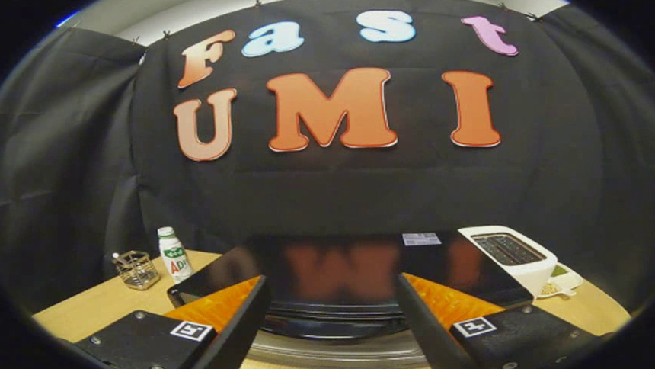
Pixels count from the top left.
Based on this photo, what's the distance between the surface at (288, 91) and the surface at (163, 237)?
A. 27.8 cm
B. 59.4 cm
B
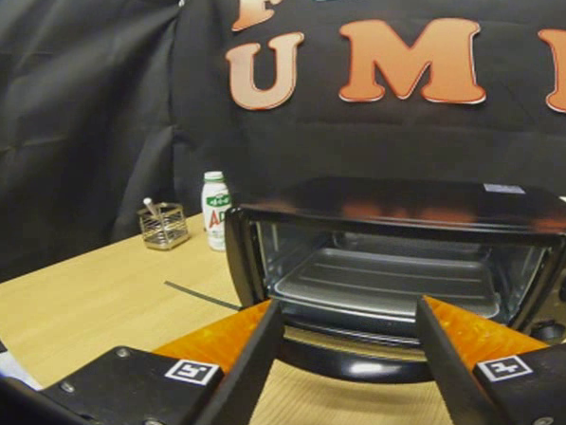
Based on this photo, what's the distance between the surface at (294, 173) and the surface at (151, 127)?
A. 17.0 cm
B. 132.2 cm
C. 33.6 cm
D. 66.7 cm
D
